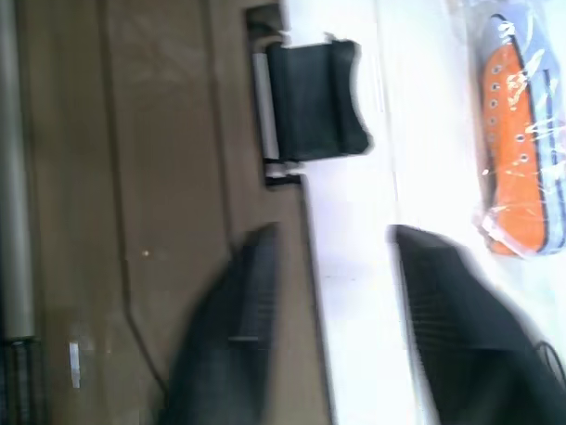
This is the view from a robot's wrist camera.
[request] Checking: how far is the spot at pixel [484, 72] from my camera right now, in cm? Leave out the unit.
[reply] 38.5
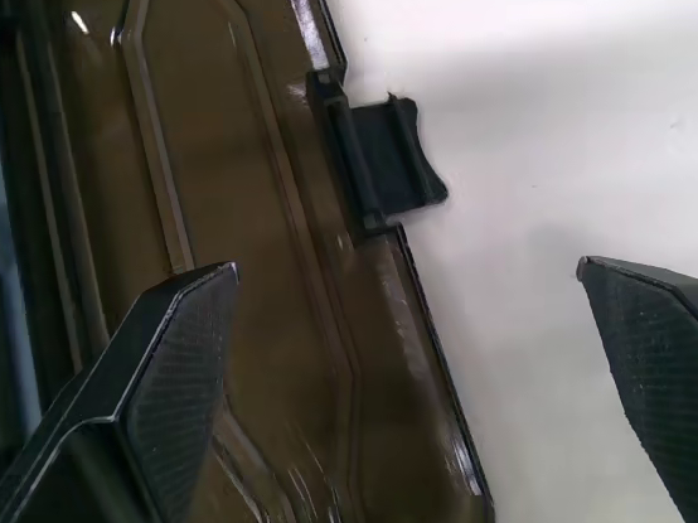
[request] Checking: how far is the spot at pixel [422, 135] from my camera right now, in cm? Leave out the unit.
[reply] 13.4
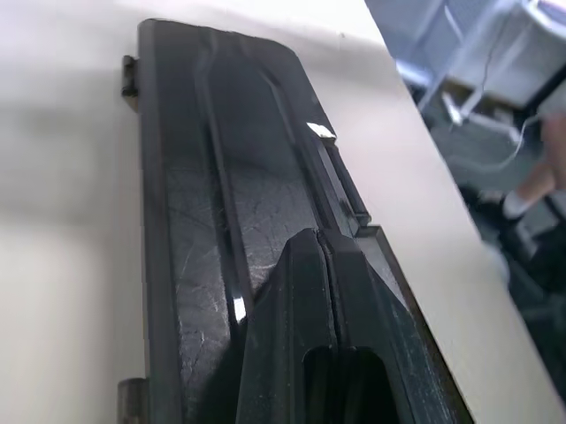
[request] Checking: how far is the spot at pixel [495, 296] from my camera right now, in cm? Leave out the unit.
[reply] 15.5
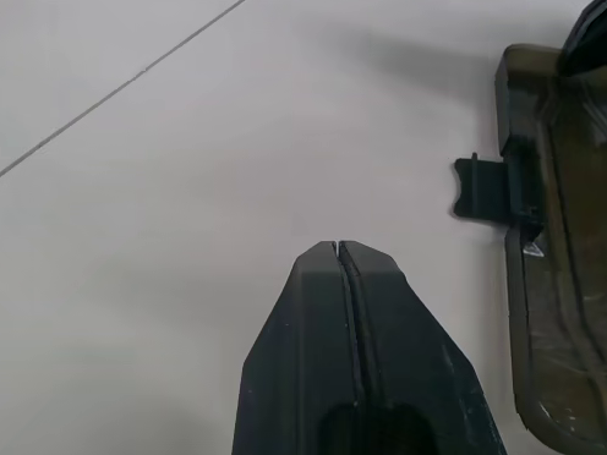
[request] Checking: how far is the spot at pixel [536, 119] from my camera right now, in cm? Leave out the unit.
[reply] 21.8
